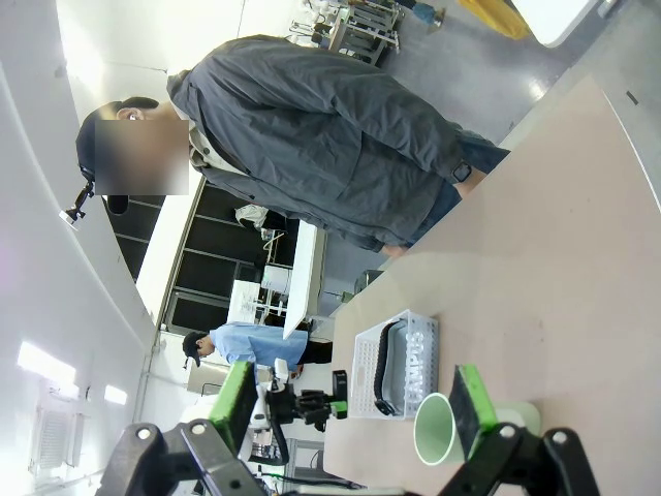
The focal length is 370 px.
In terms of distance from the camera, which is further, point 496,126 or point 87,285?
point 87,285

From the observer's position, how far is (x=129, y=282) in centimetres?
417.2

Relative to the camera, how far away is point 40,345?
210.0cm

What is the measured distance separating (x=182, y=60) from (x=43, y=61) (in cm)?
290.1

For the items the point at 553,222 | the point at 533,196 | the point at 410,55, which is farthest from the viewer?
the point at 410,55

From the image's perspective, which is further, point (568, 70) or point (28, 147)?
point (28, 147)

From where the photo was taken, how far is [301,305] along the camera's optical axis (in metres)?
2.19

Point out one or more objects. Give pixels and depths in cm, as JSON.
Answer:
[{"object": "white basket", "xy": [412, 355], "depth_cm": 66.8}]

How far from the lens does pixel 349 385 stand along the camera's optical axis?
36.55 inches

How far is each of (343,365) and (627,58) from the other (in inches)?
65.22

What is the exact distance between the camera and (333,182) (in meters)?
0.81

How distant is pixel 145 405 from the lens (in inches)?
194.85

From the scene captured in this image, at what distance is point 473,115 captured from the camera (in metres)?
2.16

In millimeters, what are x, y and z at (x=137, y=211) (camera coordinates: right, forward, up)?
(-3131, 5499, 713)

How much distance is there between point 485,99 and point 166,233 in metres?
5.13

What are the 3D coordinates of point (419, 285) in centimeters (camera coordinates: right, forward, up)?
(20.3, 83.6, -6.9)

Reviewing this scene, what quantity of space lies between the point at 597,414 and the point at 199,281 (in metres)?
6.05

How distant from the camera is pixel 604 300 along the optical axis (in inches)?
14.20
